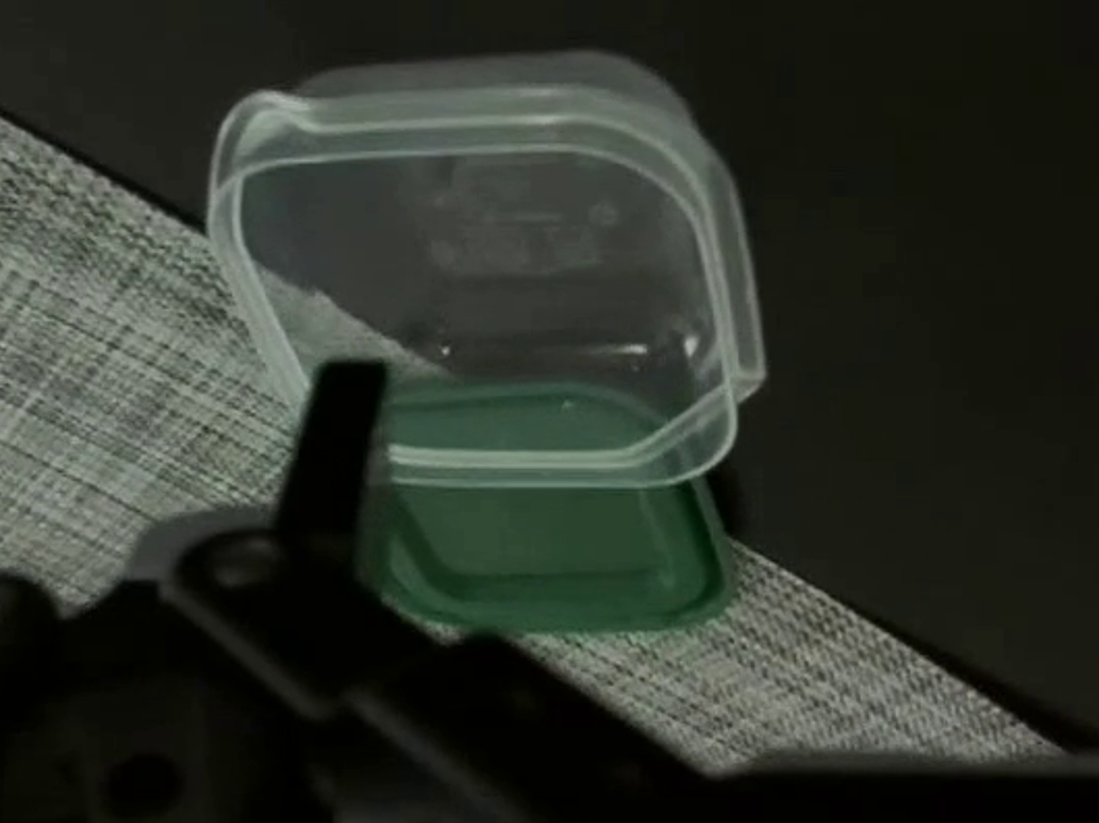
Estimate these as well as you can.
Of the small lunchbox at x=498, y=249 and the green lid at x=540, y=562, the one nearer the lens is the small lunchbox.
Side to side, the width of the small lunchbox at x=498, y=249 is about 106 millimeters.
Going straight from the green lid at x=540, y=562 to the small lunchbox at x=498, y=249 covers 105 millimeters.
